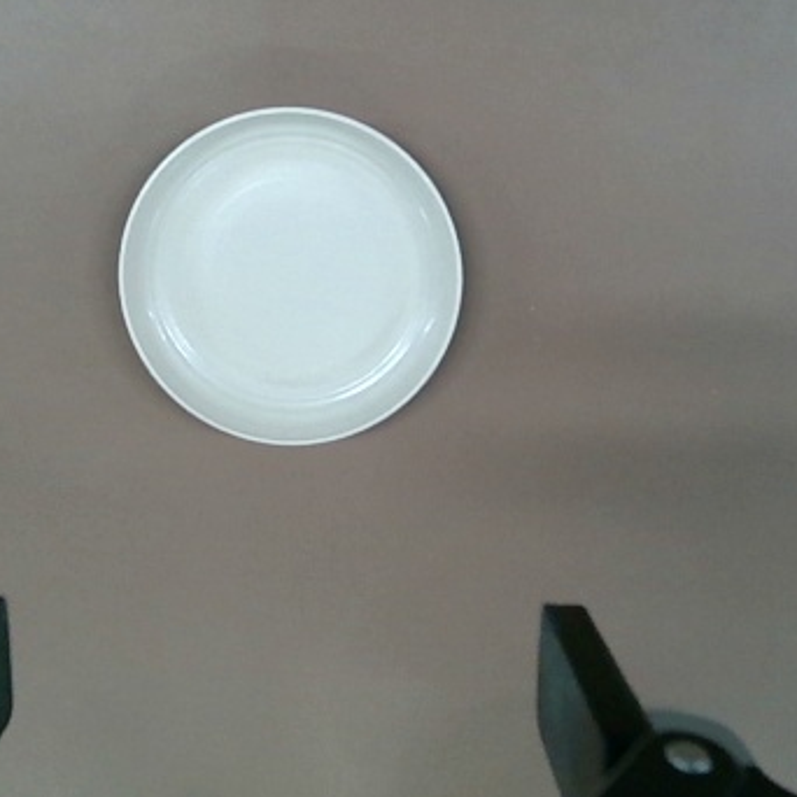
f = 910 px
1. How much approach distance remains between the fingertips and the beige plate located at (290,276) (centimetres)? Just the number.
38.4
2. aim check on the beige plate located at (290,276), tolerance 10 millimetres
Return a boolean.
False
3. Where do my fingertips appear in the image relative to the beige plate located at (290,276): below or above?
Below
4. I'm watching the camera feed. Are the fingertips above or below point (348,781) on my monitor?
Above
